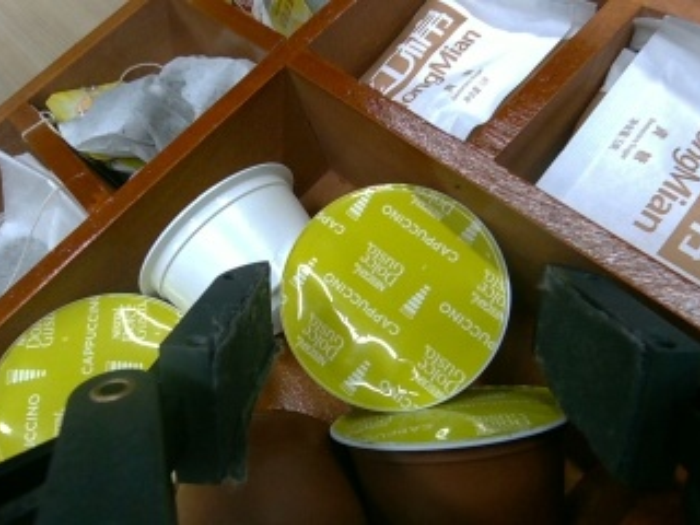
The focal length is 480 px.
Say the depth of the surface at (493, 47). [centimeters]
13.5 centimeters
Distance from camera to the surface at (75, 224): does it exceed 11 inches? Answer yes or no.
no
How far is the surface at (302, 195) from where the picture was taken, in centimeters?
16.5 centimeters
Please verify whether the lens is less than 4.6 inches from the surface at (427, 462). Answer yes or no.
yes
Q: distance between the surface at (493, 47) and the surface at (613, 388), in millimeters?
105 millimeters
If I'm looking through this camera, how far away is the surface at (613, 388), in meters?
0.066 meters
